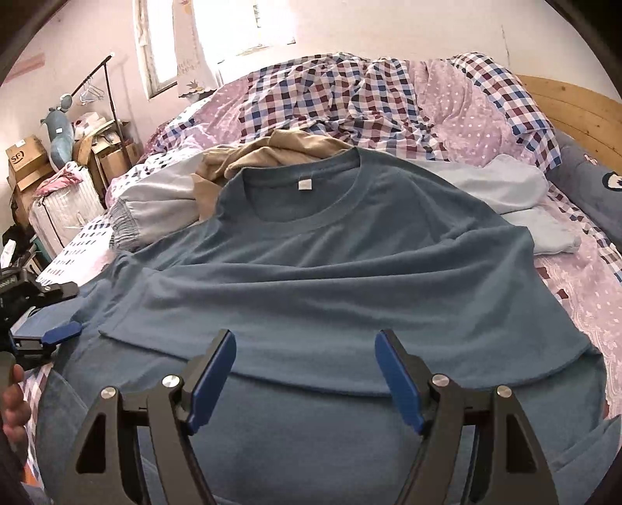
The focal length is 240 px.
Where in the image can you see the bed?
(583, 295)

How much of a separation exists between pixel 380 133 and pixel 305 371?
581mm

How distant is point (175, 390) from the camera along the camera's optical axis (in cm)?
6.5

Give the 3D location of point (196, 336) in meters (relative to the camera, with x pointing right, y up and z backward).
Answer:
(-0.088, -0.054, -0.172)

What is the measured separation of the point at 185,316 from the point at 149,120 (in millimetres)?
1569

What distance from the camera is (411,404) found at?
0.066 m

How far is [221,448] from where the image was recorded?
0.101m

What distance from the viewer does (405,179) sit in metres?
0.245

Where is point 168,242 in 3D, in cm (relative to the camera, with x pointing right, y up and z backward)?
(-21.7, 4.2, -32.9)

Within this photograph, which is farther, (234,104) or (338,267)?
(234,104)

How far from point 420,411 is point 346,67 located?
34.73 inches

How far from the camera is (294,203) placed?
280 mm

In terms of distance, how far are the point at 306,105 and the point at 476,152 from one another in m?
0.495

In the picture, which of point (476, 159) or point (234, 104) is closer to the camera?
point (476, 159)

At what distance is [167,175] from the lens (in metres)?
0.408

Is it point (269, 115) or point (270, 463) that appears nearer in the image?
point (270, 463)

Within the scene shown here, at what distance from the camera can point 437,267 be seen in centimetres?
19.7

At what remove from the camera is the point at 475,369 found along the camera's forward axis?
0.114m
